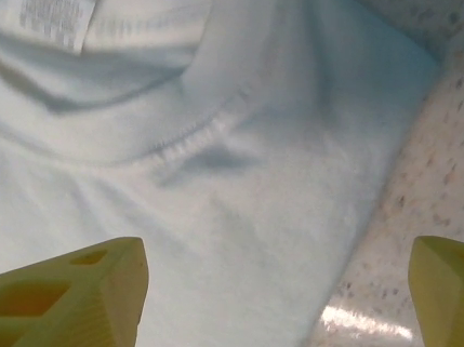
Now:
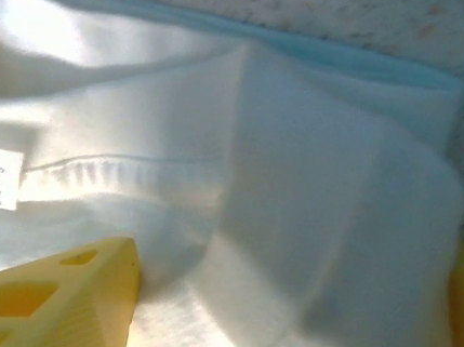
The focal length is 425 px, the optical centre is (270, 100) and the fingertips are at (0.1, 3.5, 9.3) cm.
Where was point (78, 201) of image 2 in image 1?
[116, 46]
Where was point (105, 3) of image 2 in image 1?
out of view
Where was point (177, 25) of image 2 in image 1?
out of view
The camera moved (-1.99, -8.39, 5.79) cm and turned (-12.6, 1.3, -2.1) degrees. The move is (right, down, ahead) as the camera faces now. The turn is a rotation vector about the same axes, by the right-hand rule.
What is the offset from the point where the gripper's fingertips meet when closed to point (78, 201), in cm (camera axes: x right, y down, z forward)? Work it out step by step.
In image 1: (116, 46)
Lens distortion: small
Corrected for the turn = (116, 46) rotated by (12.6, -1.3, 2.1) degrees = (100, -61)
Disparity in y = -61 - 201 = -262 px
Pixels from centre = -61 - 100 = -161 px
Depth = (focal length * move down - pixels from centre * move ahead) / disparity = (425 * (-8.39) - (-161) * 5.79) / (-262) = (-3565.75 - (-932.19)) / (-262) = -2633.56 / (-262) = 10.1 cm
Right of the camera = (x - centre x) * depth / focal length = (78 - 270) * 10.1 / 425 = -4.6 cm
Down from the camera = (y - centre y) * depth / focal length = (201 - 100) * 10.1 / 425 = 2.4 cm
From the fingertips = (right, down, depth) - fingertips = (-4.6, 2.4, 10.1) - (0.1, 3.5, 9.3) = (-4.7, -1.1, 0.8) cm
Between the fingers? maybe
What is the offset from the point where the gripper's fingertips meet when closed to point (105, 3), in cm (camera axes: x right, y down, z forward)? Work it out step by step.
In image 1: out of view, so can't triangulate
Depth by eye: about 9.6 cm
Right of the camera = (x - centre x) * depth / focal length = (105 - 270) * 9.6 / 425 = -3.7 cm
Down from the camera = (y - centre y) * depth / focal length = (3 - 100) * 9.6 / 425 = -2.2 cm
From the fingertips = (right, down, depth) - fingertips = (-3.7, -2.2, 9.6) - (0.1, 3.5, 9.3) = (-3.8, -5.7, 0.3) cm
Between the fingers? no
